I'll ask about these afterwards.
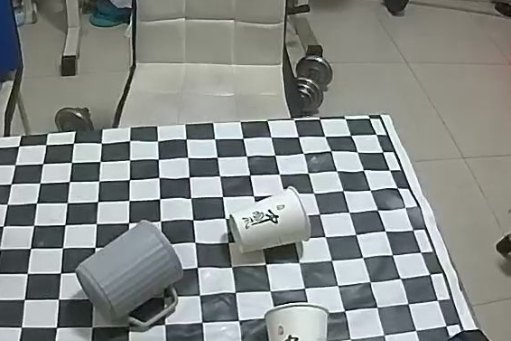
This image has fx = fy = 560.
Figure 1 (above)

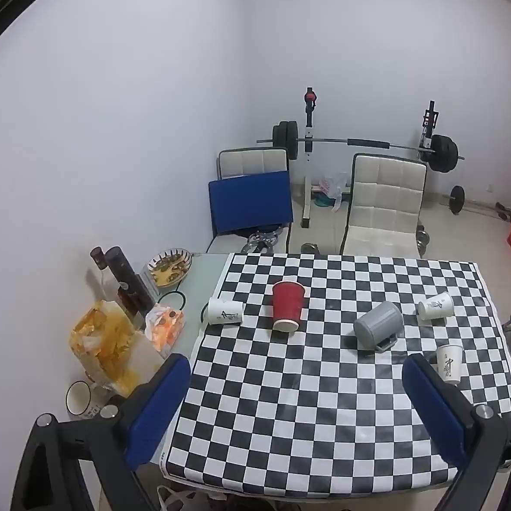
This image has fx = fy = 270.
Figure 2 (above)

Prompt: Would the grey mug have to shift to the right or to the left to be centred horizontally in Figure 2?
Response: left

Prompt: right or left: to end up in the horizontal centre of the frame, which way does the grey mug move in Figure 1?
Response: right

